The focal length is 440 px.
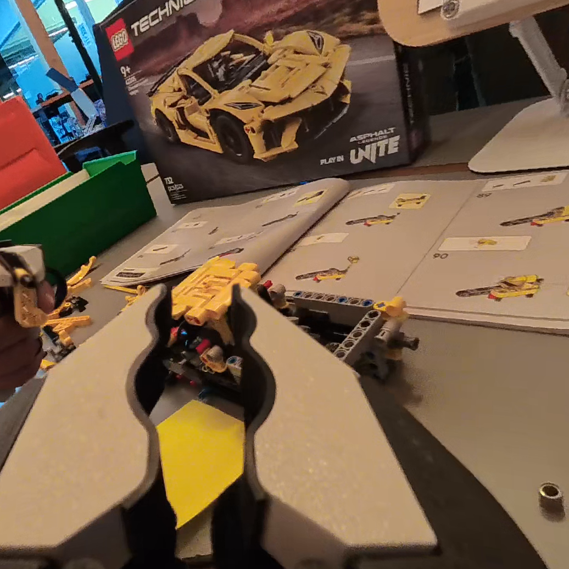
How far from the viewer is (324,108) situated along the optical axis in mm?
533

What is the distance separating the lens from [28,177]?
1065 mm

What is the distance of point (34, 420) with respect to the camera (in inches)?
2.89

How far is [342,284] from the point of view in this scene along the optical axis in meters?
0.35

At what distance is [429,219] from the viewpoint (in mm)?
398

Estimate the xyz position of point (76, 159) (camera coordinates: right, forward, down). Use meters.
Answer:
(-0.795, 1.601, -0.458)

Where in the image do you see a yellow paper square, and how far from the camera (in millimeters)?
(195, 453), 244 millimeters

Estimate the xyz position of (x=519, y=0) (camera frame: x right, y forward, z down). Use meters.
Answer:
(0.148, 0.356, -0.184)

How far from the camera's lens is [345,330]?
276 millimetres

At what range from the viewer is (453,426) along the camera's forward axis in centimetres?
22.1

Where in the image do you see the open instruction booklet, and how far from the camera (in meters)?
[478, 243], 0.348 meters

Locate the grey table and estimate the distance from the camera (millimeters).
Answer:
[507, 391], 231 millimeters

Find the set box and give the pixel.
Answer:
(261,77)

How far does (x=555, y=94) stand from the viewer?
479 mm
